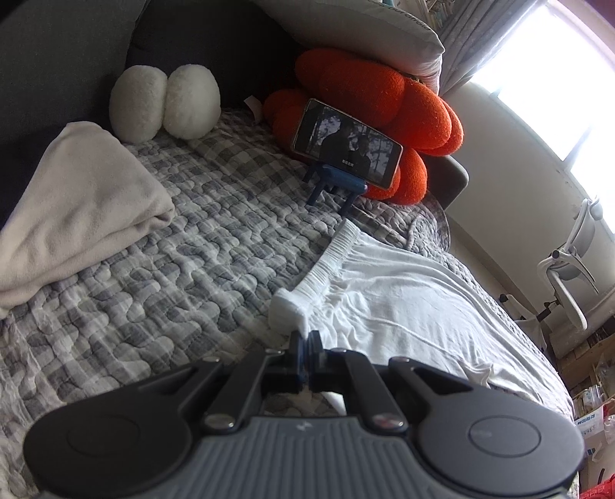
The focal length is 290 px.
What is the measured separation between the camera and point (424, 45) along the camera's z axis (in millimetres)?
296

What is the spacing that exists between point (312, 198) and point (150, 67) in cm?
28.8

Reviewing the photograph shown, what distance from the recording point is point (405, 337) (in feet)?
0.861

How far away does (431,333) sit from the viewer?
283 mm

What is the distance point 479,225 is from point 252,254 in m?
2.196

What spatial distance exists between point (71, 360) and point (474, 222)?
2363mm

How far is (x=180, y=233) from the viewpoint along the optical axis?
247mm

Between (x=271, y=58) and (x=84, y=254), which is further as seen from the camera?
(x=271, y=58)

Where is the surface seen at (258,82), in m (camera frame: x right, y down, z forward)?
(-0.091, -0.384, 0.488)

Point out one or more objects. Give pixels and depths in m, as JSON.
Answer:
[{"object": "folded cream blanket", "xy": [81, 207], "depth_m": 0.163}, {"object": "white cotton trousers", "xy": [404, 292], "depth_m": 0.313}, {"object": "grey-checked quilted bedspread", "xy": [173, 269], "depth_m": 0.218}, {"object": "orange plush cushion", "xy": [384, 92], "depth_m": 0.363}, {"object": "blue stand", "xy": [344, 180], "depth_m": 0.358}]

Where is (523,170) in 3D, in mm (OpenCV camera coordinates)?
(1631, -746, 1560)

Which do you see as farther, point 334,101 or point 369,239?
point 334,101

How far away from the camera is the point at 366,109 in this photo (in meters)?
0.389

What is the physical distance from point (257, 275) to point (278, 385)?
17.0 cm

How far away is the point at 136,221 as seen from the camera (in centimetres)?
20.1

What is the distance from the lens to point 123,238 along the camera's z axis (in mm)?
201

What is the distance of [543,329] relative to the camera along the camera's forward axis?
5.989 feet

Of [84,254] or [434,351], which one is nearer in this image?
[84,254]
